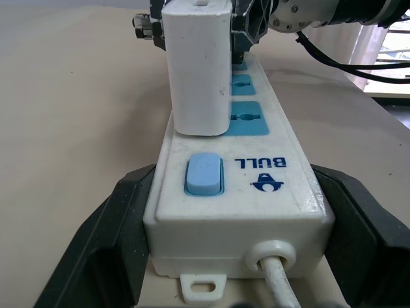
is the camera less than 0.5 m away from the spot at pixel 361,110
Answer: Yes
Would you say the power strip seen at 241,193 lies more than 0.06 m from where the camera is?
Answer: Yes
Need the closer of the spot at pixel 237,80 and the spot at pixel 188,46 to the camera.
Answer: The spot at pixel 188,46
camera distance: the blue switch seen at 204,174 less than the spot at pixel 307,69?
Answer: Yes
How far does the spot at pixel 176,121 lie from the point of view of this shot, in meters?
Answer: 0.104 m
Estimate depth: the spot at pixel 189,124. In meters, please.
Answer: 0.103 m
